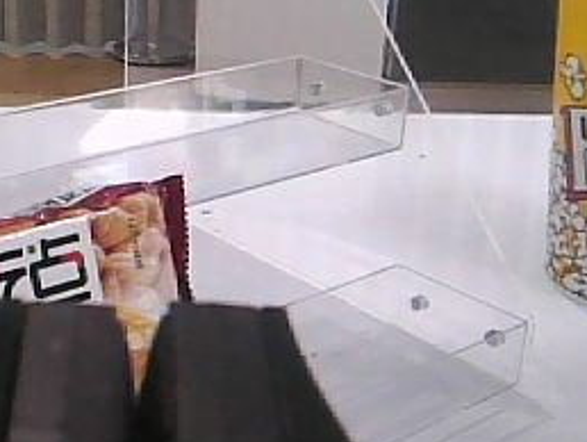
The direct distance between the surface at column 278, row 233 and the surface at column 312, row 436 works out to 61.3 centimetres.
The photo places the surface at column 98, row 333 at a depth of 10.7 centimetres.
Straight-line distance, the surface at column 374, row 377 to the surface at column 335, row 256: 13.9 centimetres.
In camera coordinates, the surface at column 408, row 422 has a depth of 51.5 centimetres.
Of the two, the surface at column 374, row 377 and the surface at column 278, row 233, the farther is the surface at column 278, row 233.
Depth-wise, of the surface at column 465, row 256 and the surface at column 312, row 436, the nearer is the surface at column 312, row 436.
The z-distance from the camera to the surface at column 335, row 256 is 67.9 centimetres.
